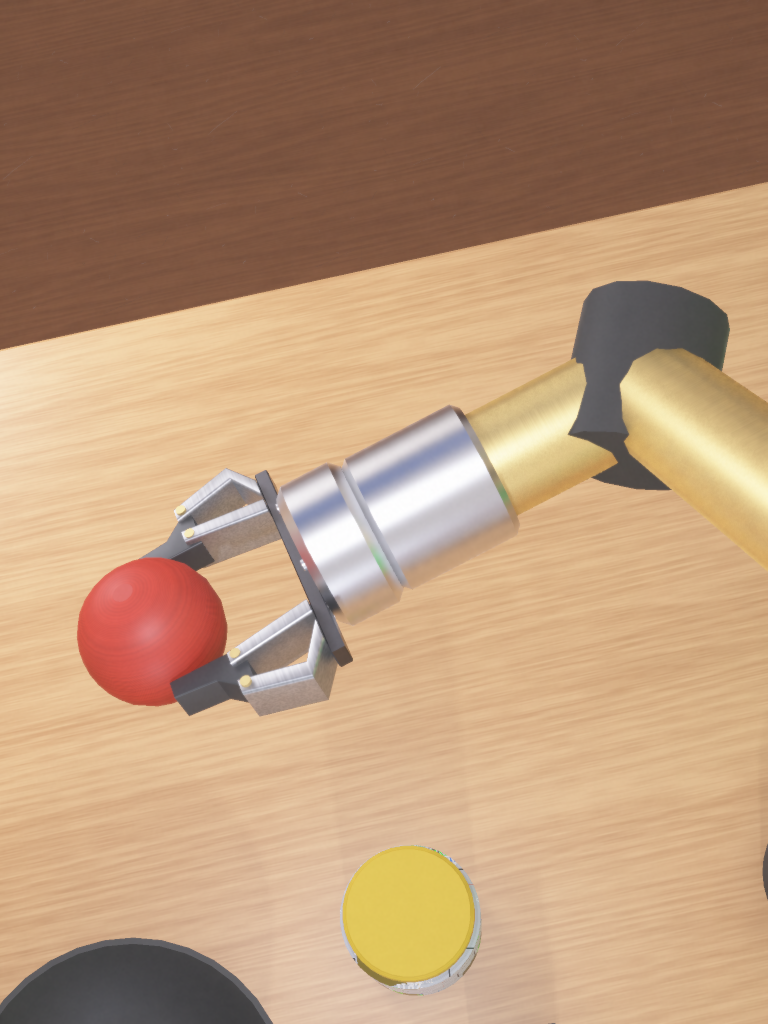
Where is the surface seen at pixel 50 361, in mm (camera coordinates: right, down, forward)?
(-193, -87, 984)

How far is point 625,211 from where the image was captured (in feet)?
6.569

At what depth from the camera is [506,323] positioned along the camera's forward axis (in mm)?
974

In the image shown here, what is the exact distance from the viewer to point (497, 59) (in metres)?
2.078

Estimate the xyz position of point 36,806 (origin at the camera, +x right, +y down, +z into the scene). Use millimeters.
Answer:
(-185, 157, 902)

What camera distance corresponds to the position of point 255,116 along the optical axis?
81.63 inches

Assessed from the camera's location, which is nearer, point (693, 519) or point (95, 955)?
point (95, 955)

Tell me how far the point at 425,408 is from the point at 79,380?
0.201 meters

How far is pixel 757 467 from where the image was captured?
57.3 cm

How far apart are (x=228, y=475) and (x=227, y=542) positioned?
0.031 meters

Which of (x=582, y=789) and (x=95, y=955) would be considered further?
(x=582, y=789)

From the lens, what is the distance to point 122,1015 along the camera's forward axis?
858mm

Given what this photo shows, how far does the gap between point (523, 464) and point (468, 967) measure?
0.302m

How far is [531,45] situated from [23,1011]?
1.534m

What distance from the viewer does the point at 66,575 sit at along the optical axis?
94.2 centimetres

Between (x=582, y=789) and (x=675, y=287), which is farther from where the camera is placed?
(x=582, y=789)

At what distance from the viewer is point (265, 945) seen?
0.872 meters

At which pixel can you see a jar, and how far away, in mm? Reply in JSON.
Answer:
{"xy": [411, 920], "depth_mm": 779}
